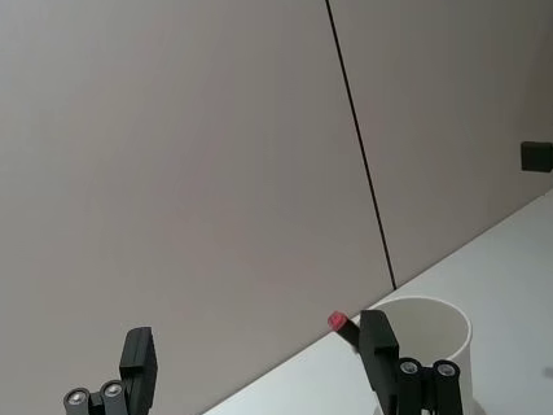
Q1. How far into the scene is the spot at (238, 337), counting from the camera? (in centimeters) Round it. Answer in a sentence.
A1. From the viewpoint of this photo, the spot at (238, 337) is 55 cm away.

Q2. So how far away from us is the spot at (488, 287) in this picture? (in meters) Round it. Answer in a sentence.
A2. The spot at (488, 287) is at a depth of 0.61 m.

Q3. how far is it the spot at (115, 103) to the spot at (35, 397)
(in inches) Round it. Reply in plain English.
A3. Straight-line distance, the spot at (115, 103) to the spot at (35, 397): 10 in.

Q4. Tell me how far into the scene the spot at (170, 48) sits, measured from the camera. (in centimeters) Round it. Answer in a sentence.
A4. The z-distance from the camera to the spot at (170, 48) is 44 cm.

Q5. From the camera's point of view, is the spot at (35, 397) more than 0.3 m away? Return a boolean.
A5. true

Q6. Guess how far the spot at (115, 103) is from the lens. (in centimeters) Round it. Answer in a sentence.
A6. The spot at (115, 103) lies at roughly 43 cm from the camera.

